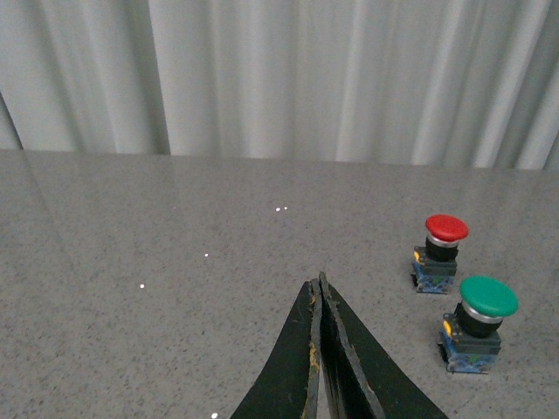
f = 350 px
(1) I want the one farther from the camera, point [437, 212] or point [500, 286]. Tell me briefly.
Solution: In this photo, of point [437, 212] and point [500, 286], the more distant one is point [437, 212].
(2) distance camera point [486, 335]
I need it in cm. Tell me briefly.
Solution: Point [486, 335] has a depth from the camera of 25.5 centimetres.
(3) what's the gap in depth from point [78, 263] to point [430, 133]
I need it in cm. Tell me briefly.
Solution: Along the optical axis, point [430, 133] is offset behind point [78, 263] by 22.4 centimetres.
